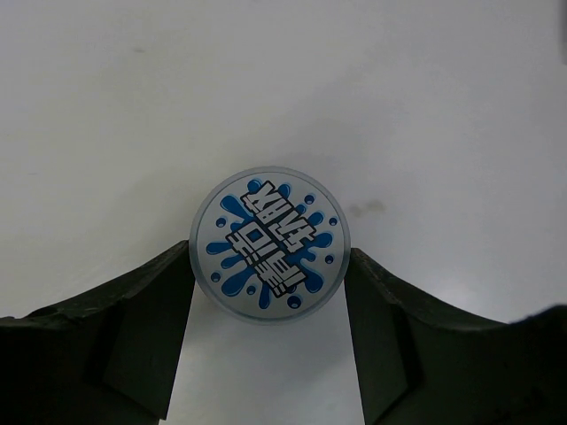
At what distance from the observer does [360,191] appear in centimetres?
22.6

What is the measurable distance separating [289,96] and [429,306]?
0.179 meters

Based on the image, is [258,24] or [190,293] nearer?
[190,293]

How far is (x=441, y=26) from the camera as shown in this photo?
0.257 metres

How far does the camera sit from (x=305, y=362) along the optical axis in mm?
204

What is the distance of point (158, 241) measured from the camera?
200 millimetres

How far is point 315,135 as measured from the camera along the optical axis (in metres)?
0.227

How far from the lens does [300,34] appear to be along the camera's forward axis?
236mm

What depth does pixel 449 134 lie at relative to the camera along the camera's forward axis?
0.244 m

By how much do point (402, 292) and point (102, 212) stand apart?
17.2cm

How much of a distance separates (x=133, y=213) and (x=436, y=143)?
0.204 m

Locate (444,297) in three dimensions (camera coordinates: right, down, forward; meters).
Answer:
(0.105, 0.054, 0.225)

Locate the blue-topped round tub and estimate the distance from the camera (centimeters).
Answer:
[271,243], 13.7 centimeters

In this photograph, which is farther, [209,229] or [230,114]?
[230,114]

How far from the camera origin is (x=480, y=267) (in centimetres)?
23.3

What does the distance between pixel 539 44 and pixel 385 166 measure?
0.172 metres

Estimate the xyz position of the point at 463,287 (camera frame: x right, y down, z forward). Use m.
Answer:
(0.119, 0.047, 0.229)

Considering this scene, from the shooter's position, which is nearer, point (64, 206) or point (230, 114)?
point (64, 206)
